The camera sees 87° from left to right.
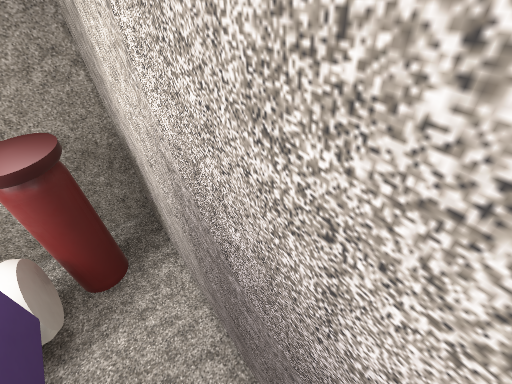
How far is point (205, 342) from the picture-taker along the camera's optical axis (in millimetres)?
1719

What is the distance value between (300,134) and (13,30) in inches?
81.51

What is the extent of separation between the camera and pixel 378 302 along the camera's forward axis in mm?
260

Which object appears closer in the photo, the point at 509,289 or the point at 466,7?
the point at 466,7

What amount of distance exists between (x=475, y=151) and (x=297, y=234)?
0.22m

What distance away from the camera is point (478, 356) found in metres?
0.19

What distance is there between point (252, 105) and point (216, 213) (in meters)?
0.38

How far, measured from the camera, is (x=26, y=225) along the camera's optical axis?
5.061 ft

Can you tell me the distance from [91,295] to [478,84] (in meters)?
2.46

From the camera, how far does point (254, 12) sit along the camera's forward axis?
22.6cm

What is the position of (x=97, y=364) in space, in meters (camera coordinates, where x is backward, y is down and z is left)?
(-1.669, 1.065, 0.979)

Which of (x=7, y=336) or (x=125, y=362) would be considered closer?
(x=7, y=336)

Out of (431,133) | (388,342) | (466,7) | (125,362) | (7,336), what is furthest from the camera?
(125,362)

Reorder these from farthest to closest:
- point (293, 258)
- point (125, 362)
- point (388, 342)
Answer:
point (125, 362) > point (293, 258) > point (388, 342)

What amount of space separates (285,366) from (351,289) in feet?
1.90

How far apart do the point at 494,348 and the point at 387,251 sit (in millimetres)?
85

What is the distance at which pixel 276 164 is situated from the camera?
12.01 inches

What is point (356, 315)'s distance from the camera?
0.30 metres

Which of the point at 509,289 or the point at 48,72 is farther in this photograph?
the point at 48,72

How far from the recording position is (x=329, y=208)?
0.850ft

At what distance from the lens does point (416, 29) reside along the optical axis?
0.442ft

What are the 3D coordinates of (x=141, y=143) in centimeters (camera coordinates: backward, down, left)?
(-118.5, -21.3, 50.2)

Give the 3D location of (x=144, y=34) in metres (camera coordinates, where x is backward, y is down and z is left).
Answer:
(-0.492, -0.287, 0.203)
